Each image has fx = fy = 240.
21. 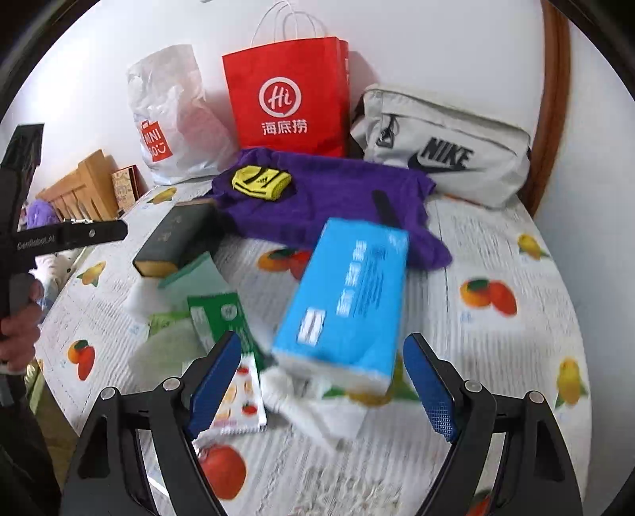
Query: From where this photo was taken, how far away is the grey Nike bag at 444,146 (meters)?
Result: 0.34 metres
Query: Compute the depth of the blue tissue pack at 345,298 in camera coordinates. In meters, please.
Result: 0.18 metres
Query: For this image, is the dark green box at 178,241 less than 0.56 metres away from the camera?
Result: yep
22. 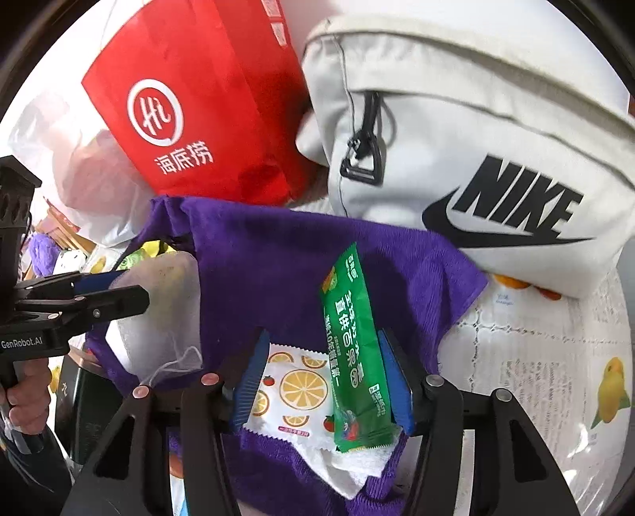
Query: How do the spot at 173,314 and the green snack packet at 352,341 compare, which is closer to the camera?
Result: the green snack packet at 352,341
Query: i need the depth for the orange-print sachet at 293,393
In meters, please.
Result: 0.14 metres
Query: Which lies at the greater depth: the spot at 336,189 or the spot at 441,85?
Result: the spot at 336,189
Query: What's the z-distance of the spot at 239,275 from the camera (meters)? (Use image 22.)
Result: 0.22 metres
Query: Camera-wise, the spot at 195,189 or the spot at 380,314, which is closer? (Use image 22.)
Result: the spot at 380,314
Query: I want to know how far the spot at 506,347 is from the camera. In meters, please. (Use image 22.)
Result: 0.14 metres
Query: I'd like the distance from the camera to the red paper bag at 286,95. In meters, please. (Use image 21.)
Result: 0.37 metres
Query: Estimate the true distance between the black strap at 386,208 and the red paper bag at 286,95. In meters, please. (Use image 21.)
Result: 0.29 metres
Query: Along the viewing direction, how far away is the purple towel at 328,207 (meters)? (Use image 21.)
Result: 0.36 metres
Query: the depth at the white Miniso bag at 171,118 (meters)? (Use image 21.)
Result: 0.34 metres
